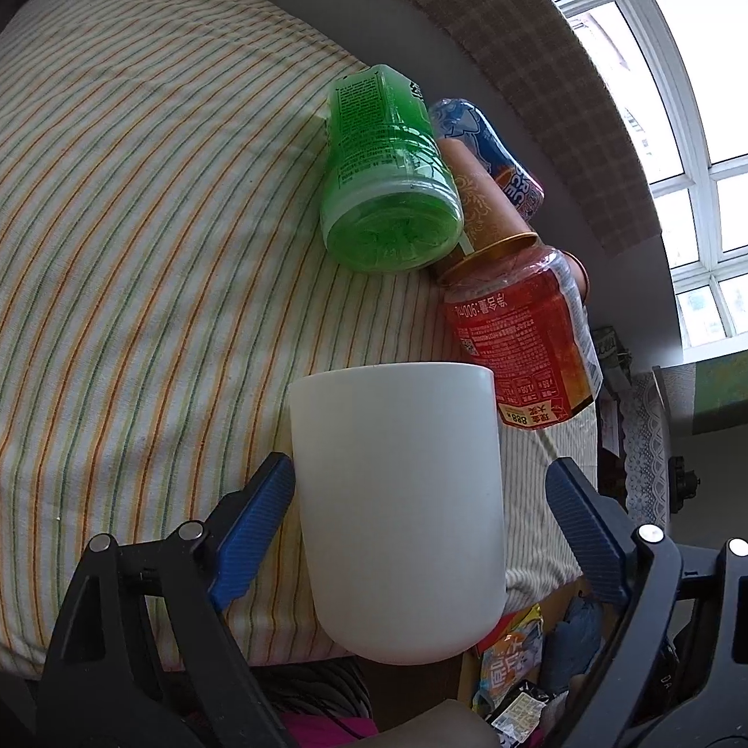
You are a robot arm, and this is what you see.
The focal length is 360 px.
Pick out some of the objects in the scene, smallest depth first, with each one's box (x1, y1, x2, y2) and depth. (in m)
1. white cup: [289, 362, 505, 665]; 0.089 m
2. green plastic bottle: [320, 64, 463, 272]; 0.128 m
3. brown paper cup: [431, 138, 537, 285]; 0.186 m
4. blue can: [429, 98, 544, 220]; 0.209 m
5. brown paper cup: [560, 250, 590, 303]; 0.296 m

